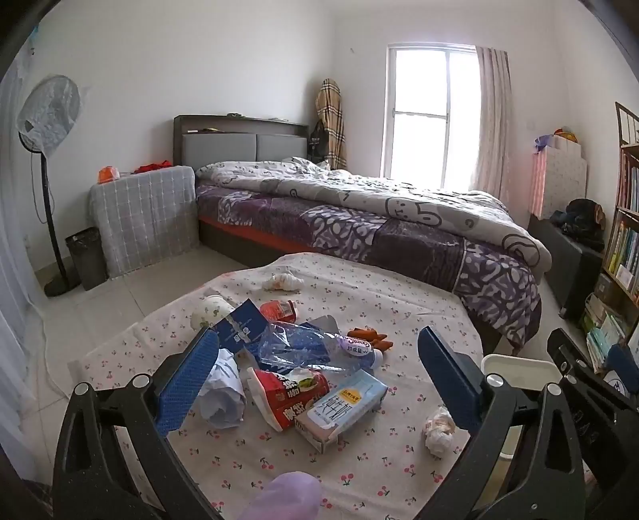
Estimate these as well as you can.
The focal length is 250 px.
what is distance of pixel <142, 290> to the camera Answer: around 3.1 ft
How far does the camera sit from pixel <181, 149>? Answer: around 4.7 ft
Relative to the camera, is pixel <298, 64> farther off than pixel <227, 367>? Write 1 for yes and 0 for no. Answer: 1
From the camera's point of view, is pixel <312, 118> more than 15 ft away? Write 1 for yes and 0 for no. Answer: 0
please estimate depth for pixel <248, 394> Answer: around 1.0 ft
What's the distance from my viewpoint to pixel <161, 167>? Answer: around 4.3 ft
distance from pixel <312, 118> to pixel <248, 394>? Answer: around 9.5 ft
